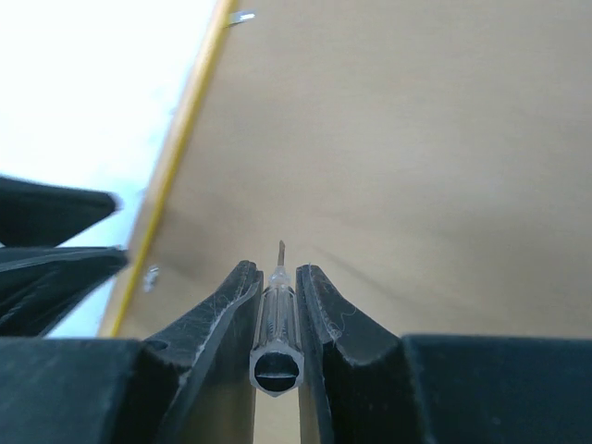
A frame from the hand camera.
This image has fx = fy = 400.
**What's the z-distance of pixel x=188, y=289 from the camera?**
32cm

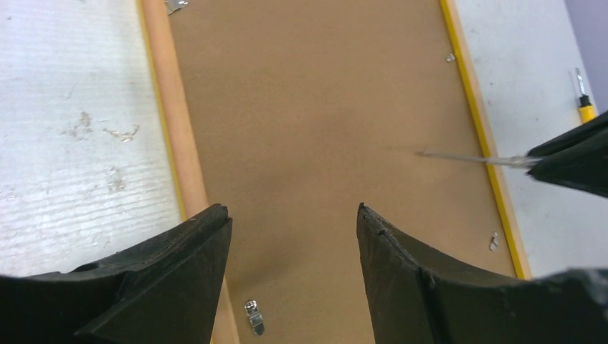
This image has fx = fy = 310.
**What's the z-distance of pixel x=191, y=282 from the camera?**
10cm

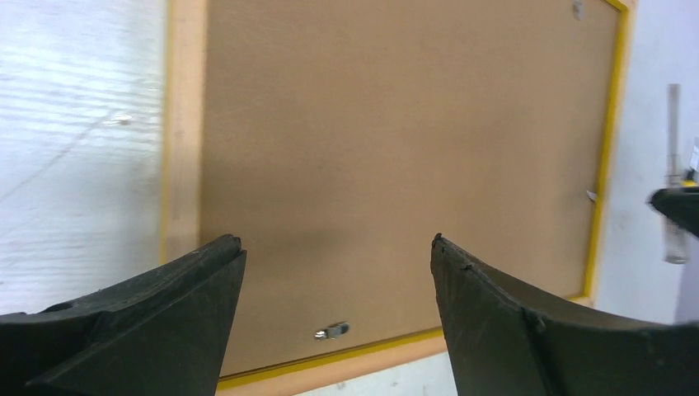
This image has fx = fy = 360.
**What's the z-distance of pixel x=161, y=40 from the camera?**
17cm

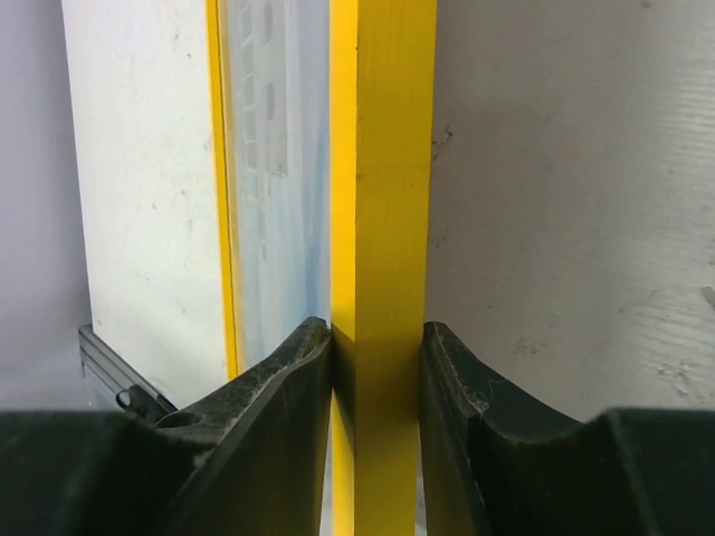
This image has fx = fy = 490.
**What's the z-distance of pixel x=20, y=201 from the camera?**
69cm

